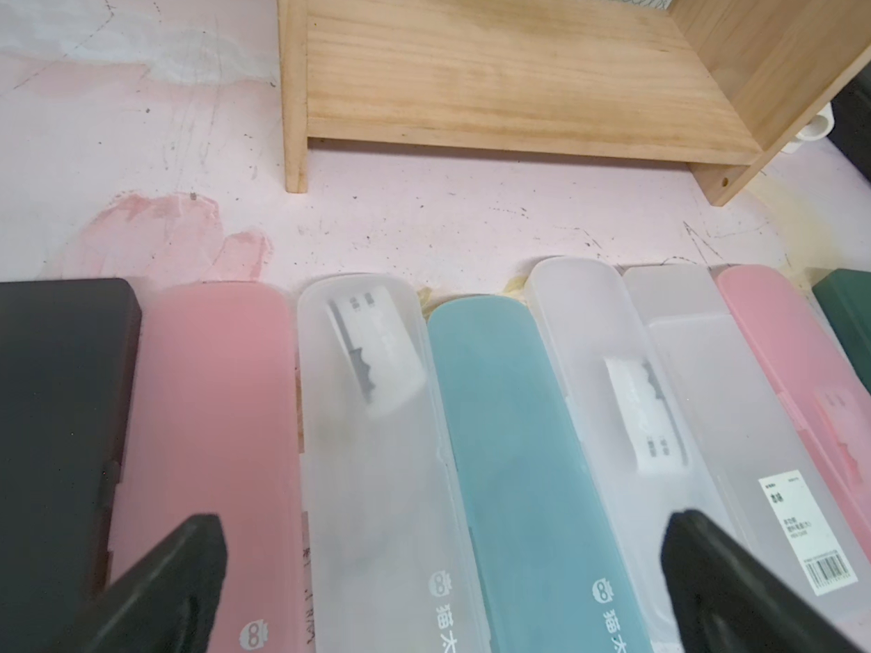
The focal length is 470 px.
The straight-line distance between the gripper tips and the blue case near (571, 645) is 17 centimetres.
